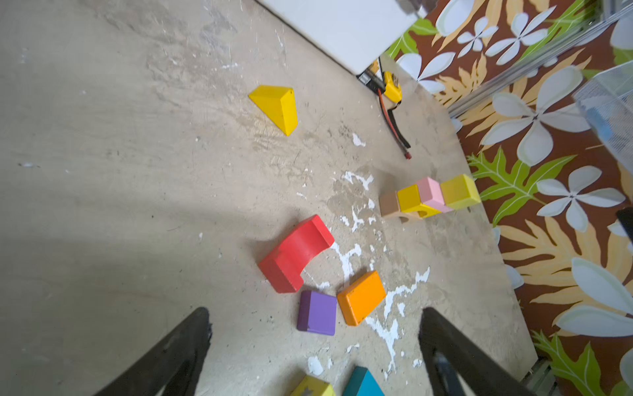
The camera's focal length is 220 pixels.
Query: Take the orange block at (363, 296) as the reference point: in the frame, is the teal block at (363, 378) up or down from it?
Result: down
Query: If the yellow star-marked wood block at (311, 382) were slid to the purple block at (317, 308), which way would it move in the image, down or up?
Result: up
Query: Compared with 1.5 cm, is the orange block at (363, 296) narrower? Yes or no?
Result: no
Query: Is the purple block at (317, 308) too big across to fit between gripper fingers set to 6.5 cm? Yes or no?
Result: no
